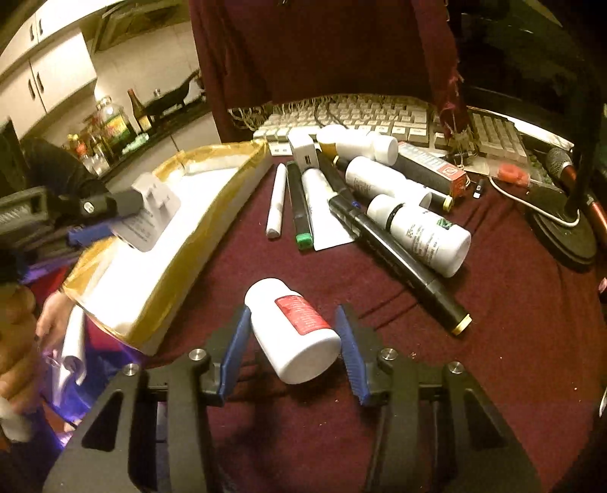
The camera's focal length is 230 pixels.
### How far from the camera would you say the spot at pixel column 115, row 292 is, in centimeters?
It's 21.2 centimeters away.

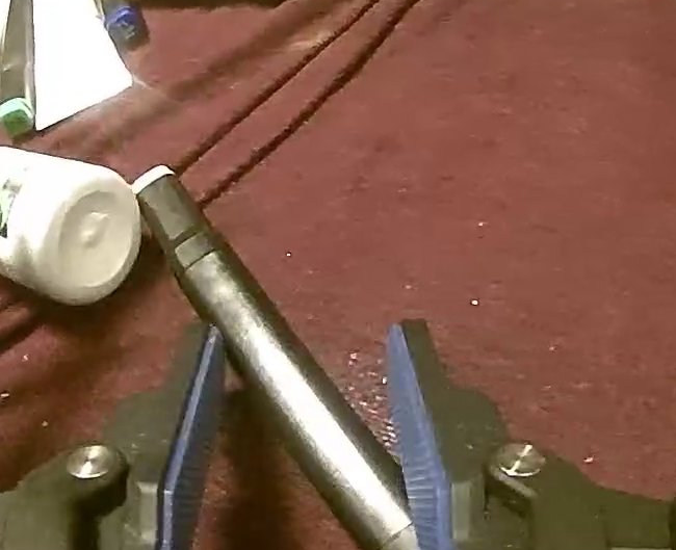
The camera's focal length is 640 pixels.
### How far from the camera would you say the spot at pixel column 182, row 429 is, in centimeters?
It's 8.9 centimeters away.

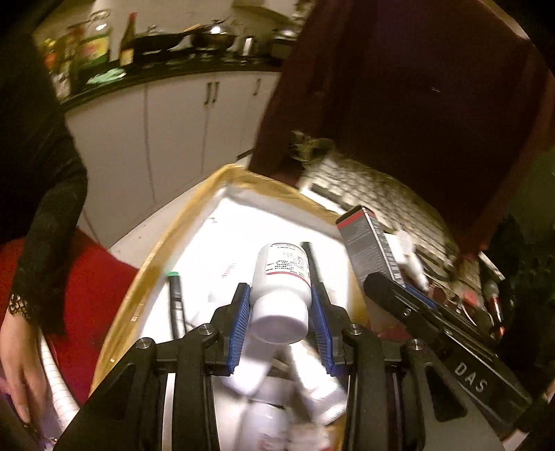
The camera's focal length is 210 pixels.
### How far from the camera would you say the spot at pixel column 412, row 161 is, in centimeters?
It's 30.4 centimeters away.

